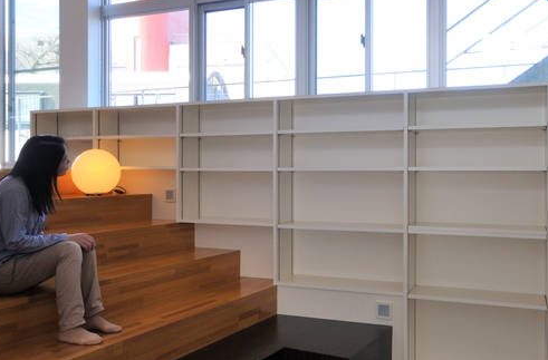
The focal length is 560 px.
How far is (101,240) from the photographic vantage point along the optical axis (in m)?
3.47

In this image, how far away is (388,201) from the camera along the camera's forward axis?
383 centimetres

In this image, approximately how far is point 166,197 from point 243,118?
97 cm

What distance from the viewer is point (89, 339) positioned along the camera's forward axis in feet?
8.51

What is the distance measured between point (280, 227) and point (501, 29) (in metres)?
2.06

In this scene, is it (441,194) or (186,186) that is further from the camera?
(186,186)

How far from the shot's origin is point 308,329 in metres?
3.56

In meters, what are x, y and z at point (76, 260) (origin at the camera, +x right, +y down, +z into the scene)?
(-0.90, 0.36, 2.67)

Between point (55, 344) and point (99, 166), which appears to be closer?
point (55, 344)

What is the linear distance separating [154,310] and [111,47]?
2987 millimetres

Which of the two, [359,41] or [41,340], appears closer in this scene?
[41,340]

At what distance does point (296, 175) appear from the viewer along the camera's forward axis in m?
4.16

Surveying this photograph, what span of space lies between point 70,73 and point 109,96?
0.42 metres

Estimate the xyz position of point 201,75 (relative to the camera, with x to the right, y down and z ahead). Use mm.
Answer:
(-625, -927, 4875)

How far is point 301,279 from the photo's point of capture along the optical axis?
158 inches

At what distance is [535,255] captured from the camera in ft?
11.1

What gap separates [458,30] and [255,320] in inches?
95.2

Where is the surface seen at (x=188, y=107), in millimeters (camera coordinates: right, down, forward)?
(-677, -590, 4486)

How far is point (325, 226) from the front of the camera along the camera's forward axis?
3710 mm

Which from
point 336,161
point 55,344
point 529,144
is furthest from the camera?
point 336,161

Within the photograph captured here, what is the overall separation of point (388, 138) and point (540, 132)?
966 millimetres

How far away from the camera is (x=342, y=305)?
12.2 feet

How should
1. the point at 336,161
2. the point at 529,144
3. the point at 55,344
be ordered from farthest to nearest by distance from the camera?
the point at 336,161, the point at 529,144, the point at 55,344
